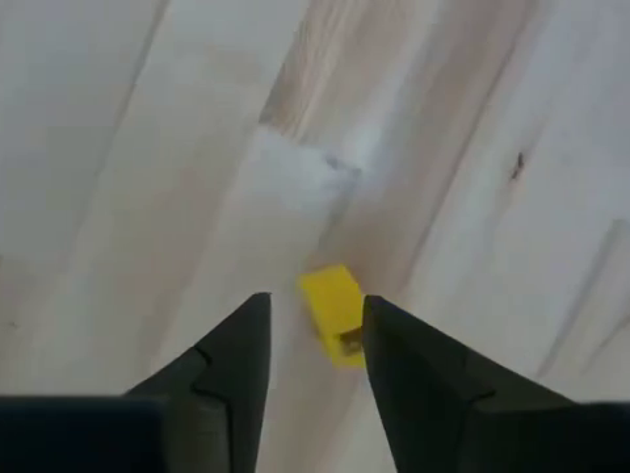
- Is the small yellow block @ (332, 313) more in the foreground than the spot at (466, 174)? Write 1 for yes and 0 for no.
- 1
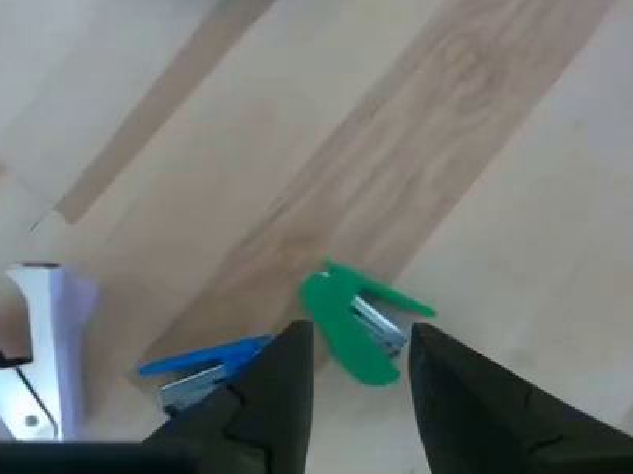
- Is the lilac staple remover @ (50, 341) more in the foreground than the spot at (240, 177)? Write 1 for yes and 0 for no.
- 1
